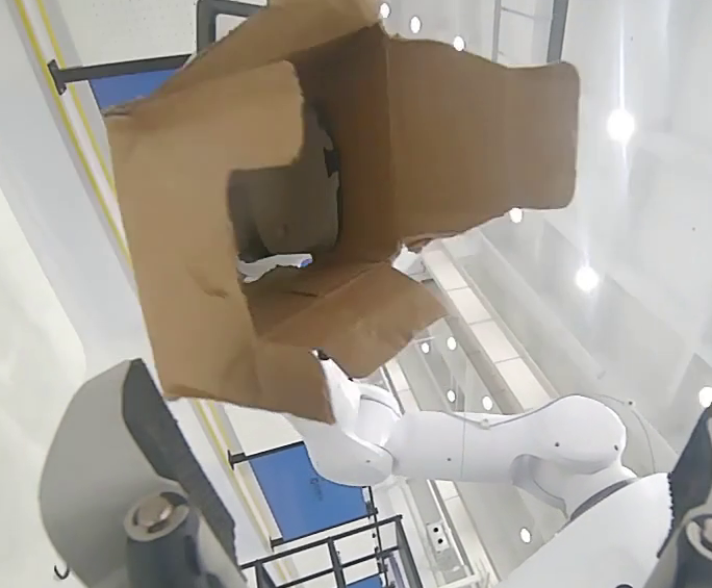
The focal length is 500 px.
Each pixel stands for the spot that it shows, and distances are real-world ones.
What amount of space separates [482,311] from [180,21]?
4.925 metres

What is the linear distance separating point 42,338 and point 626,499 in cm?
59.6

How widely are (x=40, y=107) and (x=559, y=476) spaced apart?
2679mm

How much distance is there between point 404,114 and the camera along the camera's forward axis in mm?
158

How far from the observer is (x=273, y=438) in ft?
13.971

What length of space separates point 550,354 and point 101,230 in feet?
15.648

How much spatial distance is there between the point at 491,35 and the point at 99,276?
4.960 metres

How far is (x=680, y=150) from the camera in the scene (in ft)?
13.198

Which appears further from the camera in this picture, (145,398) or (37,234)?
(37,234)

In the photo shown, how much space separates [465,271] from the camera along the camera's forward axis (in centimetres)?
718.3

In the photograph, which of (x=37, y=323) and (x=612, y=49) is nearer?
(x=37, y=323)

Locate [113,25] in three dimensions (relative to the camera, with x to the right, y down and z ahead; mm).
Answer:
(-1094, -1218, 2617)

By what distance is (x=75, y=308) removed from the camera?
225.8 cm

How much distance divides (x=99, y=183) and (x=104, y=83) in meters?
0.508

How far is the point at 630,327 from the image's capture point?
4.810 m

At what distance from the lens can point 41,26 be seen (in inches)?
100.95

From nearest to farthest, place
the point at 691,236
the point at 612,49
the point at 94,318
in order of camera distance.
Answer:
the point at 94,318 < the point at 691,236 < the point at 612,49

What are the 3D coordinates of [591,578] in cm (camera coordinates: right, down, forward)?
(20.4, 24.8, 37.9)

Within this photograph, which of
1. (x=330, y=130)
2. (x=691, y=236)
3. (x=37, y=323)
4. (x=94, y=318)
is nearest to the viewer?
(x=330, y=130)

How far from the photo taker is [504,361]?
6.012 m

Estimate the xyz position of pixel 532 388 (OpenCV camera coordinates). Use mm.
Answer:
(2099, 1112, 5683)

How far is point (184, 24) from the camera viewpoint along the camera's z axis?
8.705ft

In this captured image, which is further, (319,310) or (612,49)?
(612,49)
